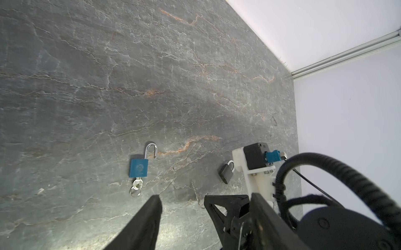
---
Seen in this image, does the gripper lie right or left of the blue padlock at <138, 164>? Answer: right
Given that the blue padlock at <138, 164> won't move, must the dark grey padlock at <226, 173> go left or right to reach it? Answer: left
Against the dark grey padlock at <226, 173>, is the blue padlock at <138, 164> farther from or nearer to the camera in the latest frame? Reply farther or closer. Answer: closer
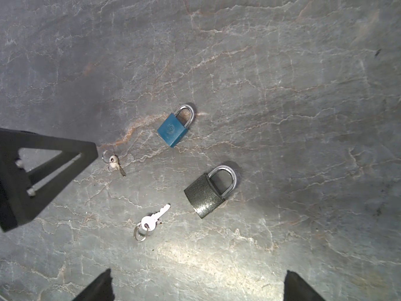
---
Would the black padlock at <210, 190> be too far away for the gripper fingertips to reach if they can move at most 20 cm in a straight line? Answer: no
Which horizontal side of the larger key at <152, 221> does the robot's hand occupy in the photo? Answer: right
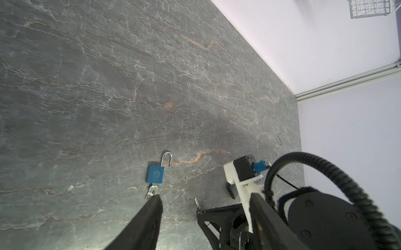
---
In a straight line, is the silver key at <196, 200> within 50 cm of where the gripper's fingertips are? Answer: yes
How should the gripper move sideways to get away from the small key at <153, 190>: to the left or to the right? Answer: right
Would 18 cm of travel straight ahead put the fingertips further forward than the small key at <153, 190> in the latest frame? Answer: yes
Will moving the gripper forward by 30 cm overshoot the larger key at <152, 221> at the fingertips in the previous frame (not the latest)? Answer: yes
